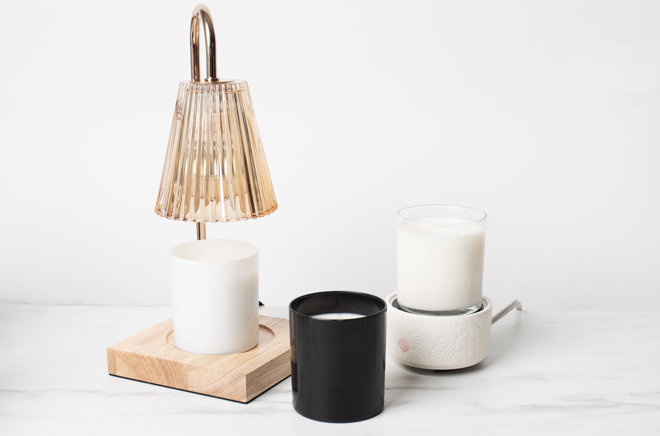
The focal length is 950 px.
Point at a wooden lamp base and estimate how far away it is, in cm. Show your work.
Position in the image: (201, 367)
Edges: (107, 360), (289, 363)
Size in the image = √((289 − 107)² + (363 − 360)²) = 182 px
True size ≈ 15.8 cm
Distance from the camera = focal length × true size ÷ size in the image = 950 × 15.8 ÷ 182 = 82.5 cm
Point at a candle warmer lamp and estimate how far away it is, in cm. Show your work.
Position in the image: (200, 199)
Edges: (206, 8), (206, 393)
Size in the image = 393 − 8 = 385 px
True size ≈ 33.5 cm
Distance from the camera = focal length × true size ÷ size in the image = 950 × 33.5 ÷ 385 = 82.7 cm
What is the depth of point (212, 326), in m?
0.827
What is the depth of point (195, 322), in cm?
82.8
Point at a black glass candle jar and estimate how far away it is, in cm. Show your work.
Position in the image: (338, 357)
Edges: (336, 291), (339, 421)
Size in the image = √((339 − 336)² + (421 − 291)²) = 130 px
True size ≈ 10.4 cm
Distance from the camera = focal length × true size ÷ size in the image = 950 × 10.4 ÷ 130 = 76.0 cm
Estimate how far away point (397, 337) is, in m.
0.854
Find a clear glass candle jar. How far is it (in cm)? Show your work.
Position in the image: (440, 258)
Edges: (439, 314), (441, 204)
Size in the image = √((441 − 439)² + (314 − 204)²) = 110 px
True size ≈ 9.6 cm
Distance from the camera = focal length × true size ÷ size in the image = 950 × 9.6 ÷ 110 = 82.9 cm
